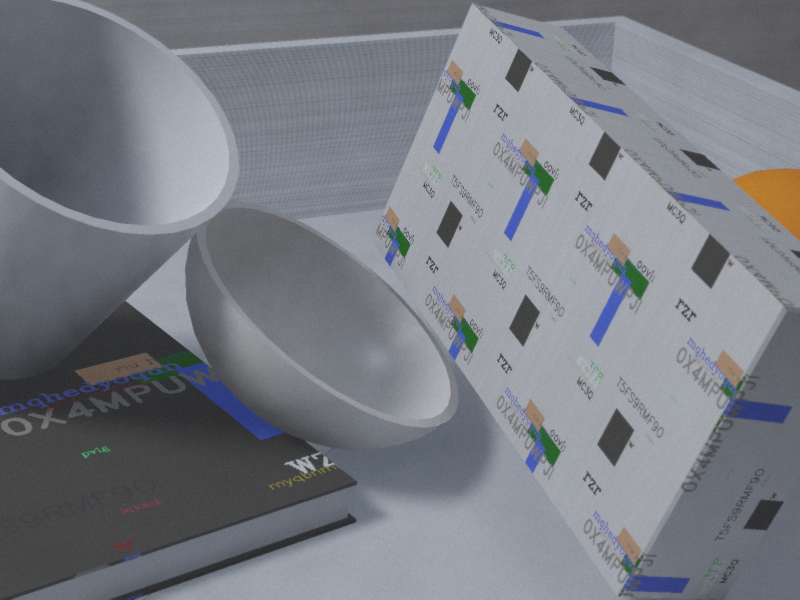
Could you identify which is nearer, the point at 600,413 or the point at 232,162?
the point at 600,413

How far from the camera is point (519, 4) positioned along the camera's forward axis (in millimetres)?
979

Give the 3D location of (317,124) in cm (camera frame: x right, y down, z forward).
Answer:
(-3.3, -7.0, 60.0)

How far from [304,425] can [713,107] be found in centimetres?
25.4

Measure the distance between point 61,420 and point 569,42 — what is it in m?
0.19

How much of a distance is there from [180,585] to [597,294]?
0.13m

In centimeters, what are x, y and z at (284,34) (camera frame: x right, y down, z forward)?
(-7.2, -16.6, 93.7)

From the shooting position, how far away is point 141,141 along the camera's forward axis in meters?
0.43

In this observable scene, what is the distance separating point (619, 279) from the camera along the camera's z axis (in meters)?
0.37

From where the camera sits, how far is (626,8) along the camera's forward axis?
1004mm

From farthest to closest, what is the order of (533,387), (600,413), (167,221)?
(167,221), (533,387), (600,413)

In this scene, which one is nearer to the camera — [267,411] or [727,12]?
[267,411]

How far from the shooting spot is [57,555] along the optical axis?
36.1cm

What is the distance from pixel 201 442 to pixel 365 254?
0.589ft

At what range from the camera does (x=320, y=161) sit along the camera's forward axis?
23.88 inches

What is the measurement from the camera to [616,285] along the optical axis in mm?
371

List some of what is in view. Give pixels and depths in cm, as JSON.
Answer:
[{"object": "bowl", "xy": [315, 330], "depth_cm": 46.4}]

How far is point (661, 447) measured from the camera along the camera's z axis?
0.35m
